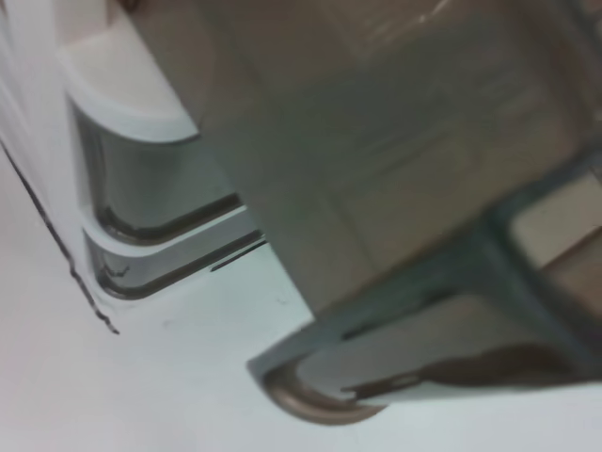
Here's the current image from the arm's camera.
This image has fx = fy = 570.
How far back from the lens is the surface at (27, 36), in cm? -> 13.6cm
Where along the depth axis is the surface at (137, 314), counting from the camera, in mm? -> 306mm
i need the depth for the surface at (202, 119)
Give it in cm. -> 11.4cm
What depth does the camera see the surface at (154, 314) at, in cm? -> 30.7cm
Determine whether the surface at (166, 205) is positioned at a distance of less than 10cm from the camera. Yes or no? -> no
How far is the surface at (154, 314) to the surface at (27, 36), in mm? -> 194mm
